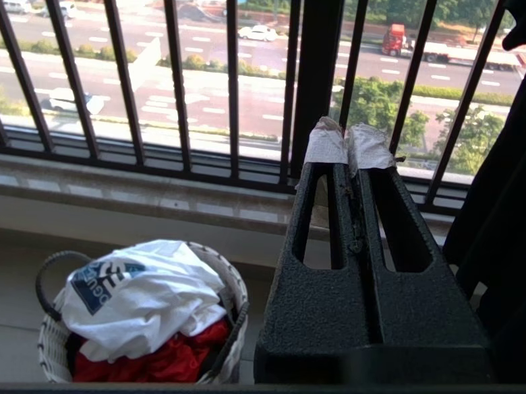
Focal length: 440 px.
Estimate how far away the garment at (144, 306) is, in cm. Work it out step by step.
True span ~ 19.8 cm
Edge pixels: (122, 249), (160, 346)
Apparent span = sqrt((160 - 122)**2 + (346 - 249)**2) = 104 px
Depth = focal length * true span / apparent span = 440 * 19.8 / 104 = 83.8 cm
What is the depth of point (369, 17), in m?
0.882
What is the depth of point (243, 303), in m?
0.875
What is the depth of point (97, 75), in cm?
104.5
